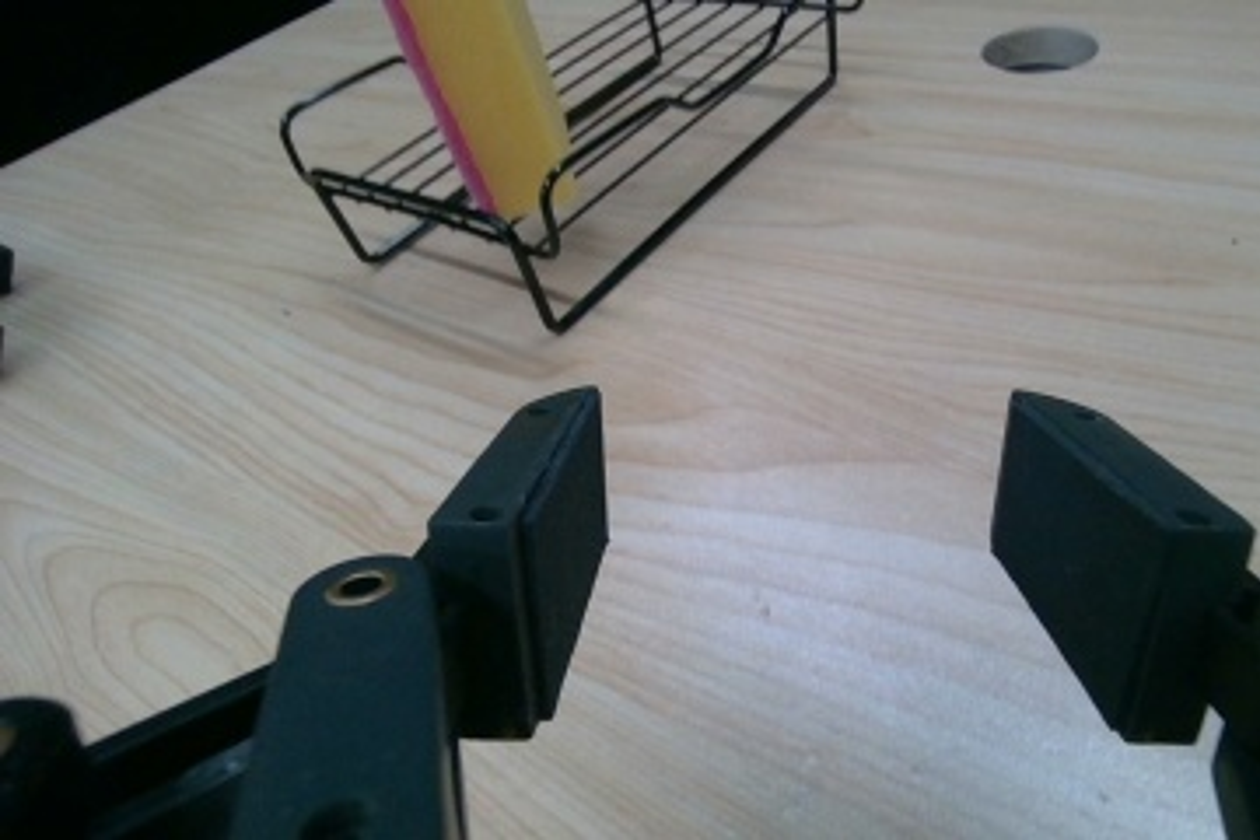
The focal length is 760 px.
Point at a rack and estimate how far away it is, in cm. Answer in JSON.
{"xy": [673, 61], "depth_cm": 40.2}
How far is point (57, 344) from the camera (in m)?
0.31
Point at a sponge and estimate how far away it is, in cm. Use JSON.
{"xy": [470, 43], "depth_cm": 20.4}
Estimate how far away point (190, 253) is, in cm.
34.5
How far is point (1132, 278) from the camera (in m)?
0.23
